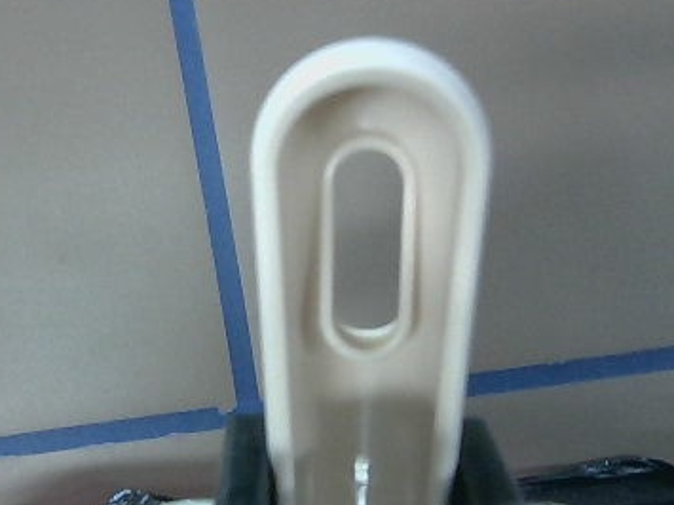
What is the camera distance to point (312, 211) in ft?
0.435

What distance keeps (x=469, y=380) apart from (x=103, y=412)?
15.1 centimetres

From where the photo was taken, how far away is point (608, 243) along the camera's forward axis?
35.8cm

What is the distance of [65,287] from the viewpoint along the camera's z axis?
35.9cm

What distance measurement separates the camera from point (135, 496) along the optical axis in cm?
34.6

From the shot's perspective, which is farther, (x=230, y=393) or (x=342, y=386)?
(x=230, y=393)

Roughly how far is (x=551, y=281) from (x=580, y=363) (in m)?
0.035

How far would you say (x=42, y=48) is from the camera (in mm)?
357

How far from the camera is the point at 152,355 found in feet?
1.178

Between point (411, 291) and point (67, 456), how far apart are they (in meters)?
0.264

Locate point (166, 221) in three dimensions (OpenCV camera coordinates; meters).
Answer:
(-0.070, -0.013, 0.359)

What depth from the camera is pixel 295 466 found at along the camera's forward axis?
0.458 ft

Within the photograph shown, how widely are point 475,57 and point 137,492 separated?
22.1 centimetres

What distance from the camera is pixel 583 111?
1.169 feet

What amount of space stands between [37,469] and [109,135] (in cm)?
14.3

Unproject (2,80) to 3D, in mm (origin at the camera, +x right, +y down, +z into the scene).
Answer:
(-138, -71, 356)

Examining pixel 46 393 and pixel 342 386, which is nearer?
pixel 342 386

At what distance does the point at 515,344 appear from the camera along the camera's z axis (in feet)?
1.176

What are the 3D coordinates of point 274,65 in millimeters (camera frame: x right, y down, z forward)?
(-26, -76, 357)

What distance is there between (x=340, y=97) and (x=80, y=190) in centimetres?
25.8
